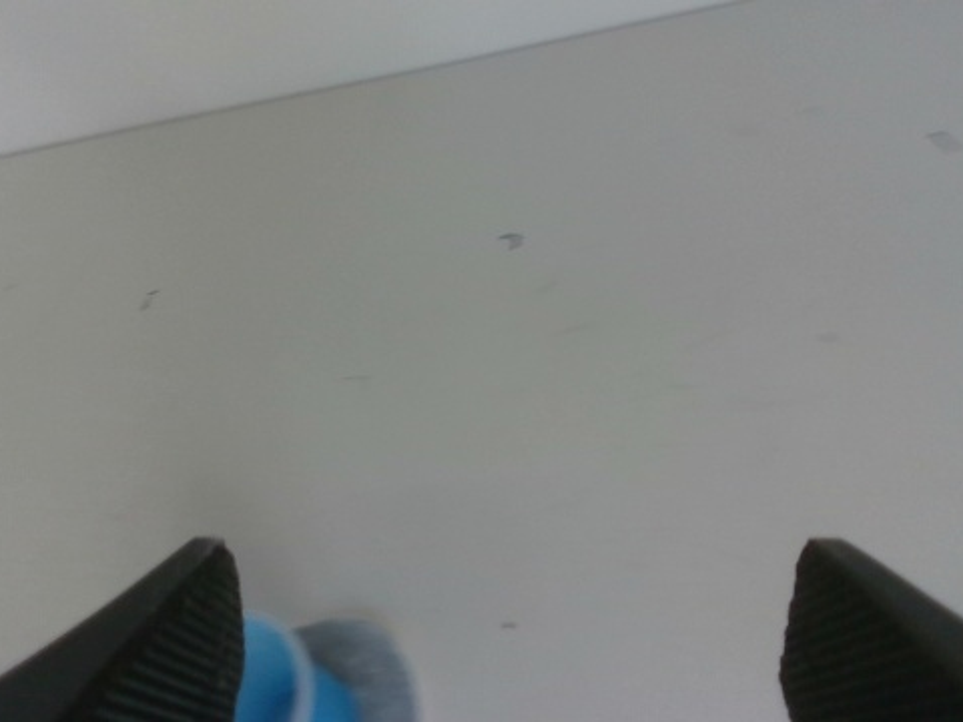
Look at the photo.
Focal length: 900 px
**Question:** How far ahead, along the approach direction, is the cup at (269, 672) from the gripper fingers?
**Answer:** That'd be 19.1 centimetres.

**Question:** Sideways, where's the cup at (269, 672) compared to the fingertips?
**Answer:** Something like 8.3 centimetres to the left.

